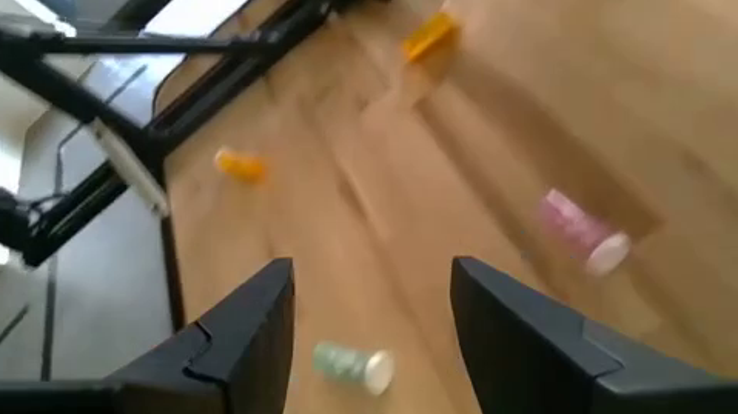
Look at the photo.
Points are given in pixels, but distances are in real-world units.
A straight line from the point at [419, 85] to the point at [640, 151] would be 215 mm long.
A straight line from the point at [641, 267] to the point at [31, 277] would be 2793 mm long.
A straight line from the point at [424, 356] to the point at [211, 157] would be 397 mm long.
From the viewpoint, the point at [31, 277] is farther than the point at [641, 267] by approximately 2054 mm.
